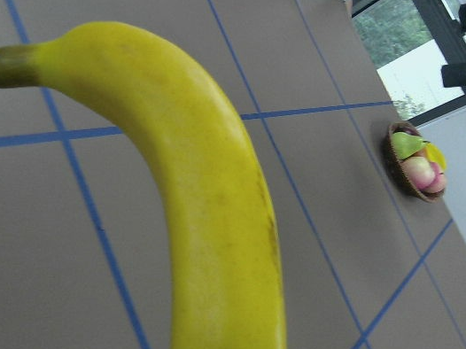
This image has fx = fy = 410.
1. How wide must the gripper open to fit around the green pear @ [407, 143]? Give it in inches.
3 inches
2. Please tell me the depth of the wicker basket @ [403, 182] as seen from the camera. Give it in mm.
1024 millimetres
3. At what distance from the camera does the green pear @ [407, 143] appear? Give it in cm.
103 centimetres
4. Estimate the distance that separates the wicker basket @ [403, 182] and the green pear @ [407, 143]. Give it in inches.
4 inches
